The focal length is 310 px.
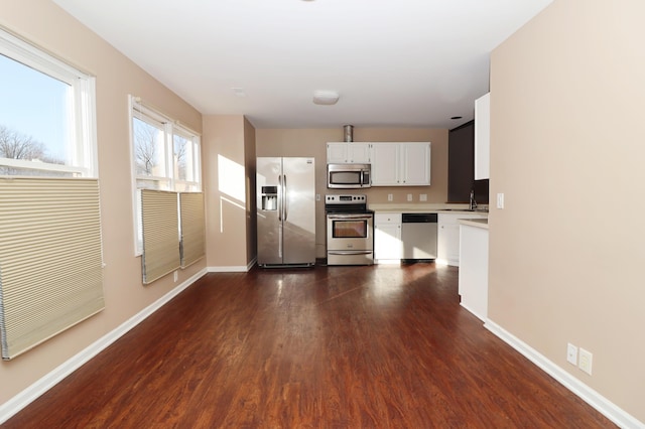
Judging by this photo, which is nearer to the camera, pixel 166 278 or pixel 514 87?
pixel 514 87

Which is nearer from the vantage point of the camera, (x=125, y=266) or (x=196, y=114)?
(x=125, y=266)

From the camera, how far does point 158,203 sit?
327 cm

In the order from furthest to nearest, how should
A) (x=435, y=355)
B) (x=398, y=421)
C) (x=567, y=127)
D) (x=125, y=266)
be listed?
(x=125, y=266), (x=435, y=355), (x=567, y=127), (x=398, y=421)

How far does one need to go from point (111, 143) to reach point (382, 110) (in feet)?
11.3

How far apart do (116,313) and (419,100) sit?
4.11 metres

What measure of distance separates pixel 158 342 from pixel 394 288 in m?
2.68

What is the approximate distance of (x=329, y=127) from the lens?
18.9 feet

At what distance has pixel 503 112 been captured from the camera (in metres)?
2.53

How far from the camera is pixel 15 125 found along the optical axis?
1.79 meters

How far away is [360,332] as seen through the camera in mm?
2664

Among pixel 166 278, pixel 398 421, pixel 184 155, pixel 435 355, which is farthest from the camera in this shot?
pixel 184 155

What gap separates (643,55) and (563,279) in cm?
125

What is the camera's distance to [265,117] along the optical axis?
4.94m

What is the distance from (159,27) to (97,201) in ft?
4.56

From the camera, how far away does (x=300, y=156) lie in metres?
5.86

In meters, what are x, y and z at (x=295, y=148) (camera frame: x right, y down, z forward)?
(-0.50, -1.24, 5.84)

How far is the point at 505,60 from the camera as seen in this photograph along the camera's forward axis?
253 cm

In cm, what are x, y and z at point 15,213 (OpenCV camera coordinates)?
(-169, 0, 171)

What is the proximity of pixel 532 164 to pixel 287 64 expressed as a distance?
2261 millimetres

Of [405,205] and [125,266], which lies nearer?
[125,266]

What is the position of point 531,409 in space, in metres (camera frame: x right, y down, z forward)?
(1.14, 1.07, 1.70)

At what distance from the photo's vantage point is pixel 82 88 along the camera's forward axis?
7.54 feet
